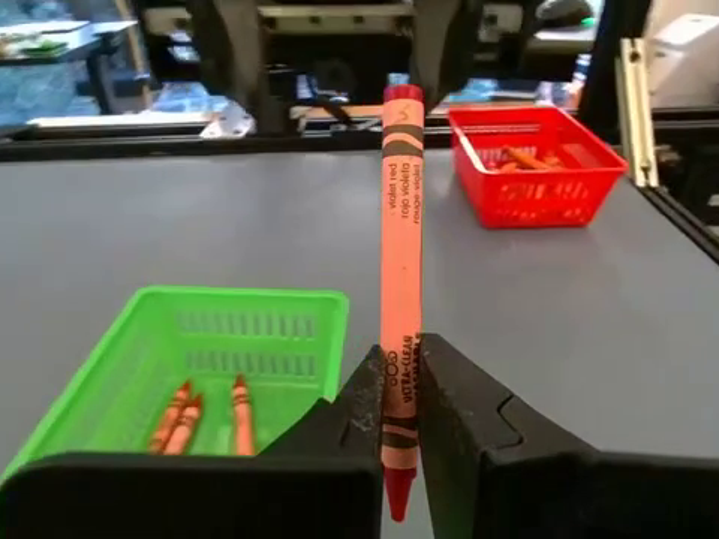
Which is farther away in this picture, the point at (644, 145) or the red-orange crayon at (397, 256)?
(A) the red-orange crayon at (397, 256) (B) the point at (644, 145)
(B) the point at (644, 145)

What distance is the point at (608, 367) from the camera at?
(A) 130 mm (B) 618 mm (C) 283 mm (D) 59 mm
(C) 283 mm

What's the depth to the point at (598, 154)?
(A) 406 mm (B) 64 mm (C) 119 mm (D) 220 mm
(A) 406 mm

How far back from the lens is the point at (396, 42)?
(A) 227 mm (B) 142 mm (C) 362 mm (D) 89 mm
(A) 227 mm

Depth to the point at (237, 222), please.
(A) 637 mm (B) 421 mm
(B) 421 mm

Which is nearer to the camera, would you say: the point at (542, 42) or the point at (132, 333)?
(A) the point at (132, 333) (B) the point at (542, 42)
(A) the point at (132, 333)

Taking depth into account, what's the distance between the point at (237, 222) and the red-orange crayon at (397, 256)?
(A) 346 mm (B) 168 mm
(A) 346 mm

